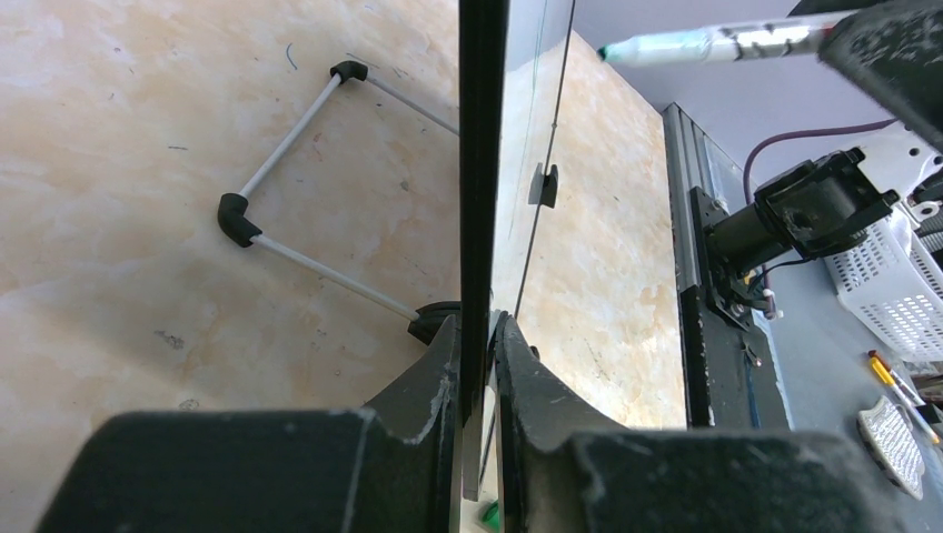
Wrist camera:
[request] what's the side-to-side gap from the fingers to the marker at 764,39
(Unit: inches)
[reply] About 3.2 inches to the right, I think.
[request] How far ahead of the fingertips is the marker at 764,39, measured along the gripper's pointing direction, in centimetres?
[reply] About 5.4 centimetres along the axis.
